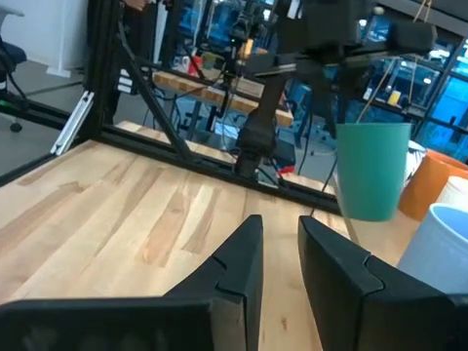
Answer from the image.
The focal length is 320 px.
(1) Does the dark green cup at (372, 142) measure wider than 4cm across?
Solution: Yes
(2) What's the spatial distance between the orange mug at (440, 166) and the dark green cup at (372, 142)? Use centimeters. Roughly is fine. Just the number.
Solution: 20
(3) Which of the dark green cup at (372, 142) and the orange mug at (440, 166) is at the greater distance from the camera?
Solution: orange mug
